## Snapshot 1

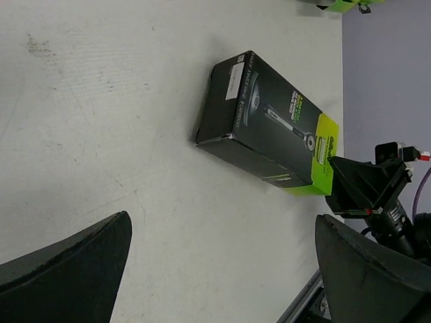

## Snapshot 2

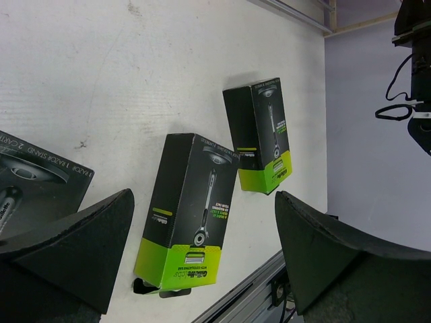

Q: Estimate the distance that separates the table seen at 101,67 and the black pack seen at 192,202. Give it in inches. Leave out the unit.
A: 7.2
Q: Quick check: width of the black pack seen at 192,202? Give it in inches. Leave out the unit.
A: 4.3
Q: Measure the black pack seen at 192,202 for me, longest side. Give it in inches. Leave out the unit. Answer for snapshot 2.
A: 8.0
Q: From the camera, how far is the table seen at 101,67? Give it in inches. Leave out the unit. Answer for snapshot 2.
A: 11.2
